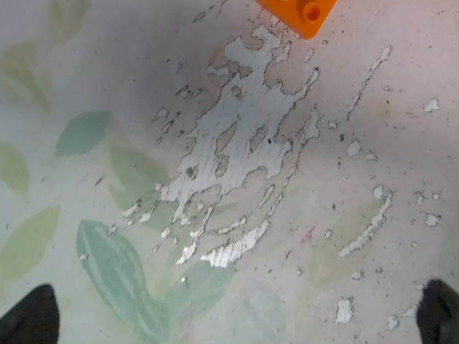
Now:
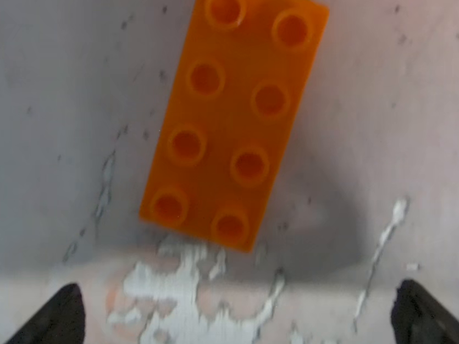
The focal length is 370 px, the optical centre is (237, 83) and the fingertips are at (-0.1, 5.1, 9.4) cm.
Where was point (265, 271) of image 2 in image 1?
[308, 67]
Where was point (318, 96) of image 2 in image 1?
out of view
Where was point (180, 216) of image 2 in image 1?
out of view
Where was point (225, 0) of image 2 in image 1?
out of view
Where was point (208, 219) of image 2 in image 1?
[300, 5]
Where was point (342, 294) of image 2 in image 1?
[346, 94]
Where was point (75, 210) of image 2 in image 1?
out of view
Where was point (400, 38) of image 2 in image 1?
out of view
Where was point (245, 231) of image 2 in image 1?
[318, 19]
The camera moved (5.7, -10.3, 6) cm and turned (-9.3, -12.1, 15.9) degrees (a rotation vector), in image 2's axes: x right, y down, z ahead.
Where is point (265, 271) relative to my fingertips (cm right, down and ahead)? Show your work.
Match in image 1: (308, 67)
Lens distortion: small
Corrected for the turn = (308, 67) rotated by (9.3, 12.1, -15.9) degrees = (379, -29)
Parallax in y = -29 − 271 = -300 px
Pixels from centre = -29 − 83 = -112 px
Depth = (focal length × move down − pixels from centre × move ahead) / parallax = (370 × (-10.3) − (-112) × 6) / (-300) = (-3811 − (-672)) / (-300) = -3139 / (-300) = 10.5 cm
Right of the camera ≈ 0.8 cm
Down from the camera ≈ 5.0 cm
Offset = (right, down, depth) − fingertips = (0.8, 5.0, 10.5) − (-0.1, 5.1, 9.4) = (0.9, -0.1, 1.1) cm
Would closing now pinch that exact spot? maybe
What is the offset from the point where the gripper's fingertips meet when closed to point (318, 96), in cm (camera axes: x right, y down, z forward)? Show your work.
Match in image 1: out of view, so can't triangulate
Depth ≈ 10.2 cm
Right of the camera = (x − centre x) × depth / focal length = (318 − 237) × 10.2 / 370 = 2.2 cm
Down from the camera = (y − centre y) × depth / focal length = (96 − 83) × 10.2 / 370 = 0.4 cm
Offset = (right, down, depth) − fingertips = (2.2, 0.4, 10.2) − (-0.1, 5.1, 9.4) = (2.3, -4.7, 0.8) cm
Would closing now pinch that exact spot? no
